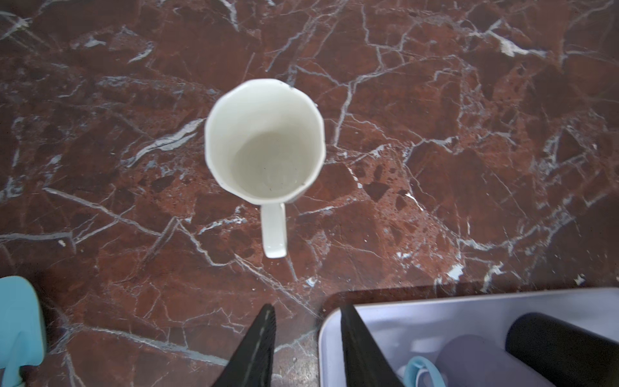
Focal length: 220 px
Please provide the camera-relative position of the handle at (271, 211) as an (x, y, z) triple in mm, using the convention x right, y down, z forward. Answer: (-26, 13, 155)
Report x, y, z in mm for the white mug, relative to the camera, with axes x right, y down, z forward. Answer: (-31, -64, 200)
